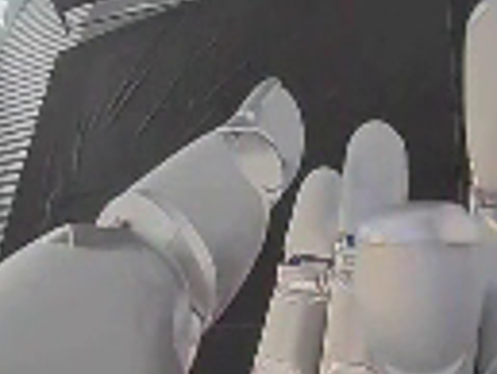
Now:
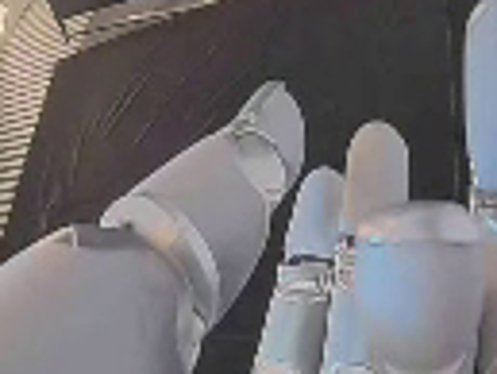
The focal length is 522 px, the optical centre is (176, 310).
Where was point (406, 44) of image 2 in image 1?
[407, 31]
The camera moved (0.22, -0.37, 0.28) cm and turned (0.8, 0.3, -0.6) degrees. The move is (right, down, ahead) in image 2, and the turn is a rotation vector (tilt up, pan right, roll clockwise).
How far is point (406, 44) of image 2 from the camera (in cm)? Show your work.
In image 1: (407, 31)
Lens distortion: too large to triangulate
Depth by eye ≈ 103.8 cm
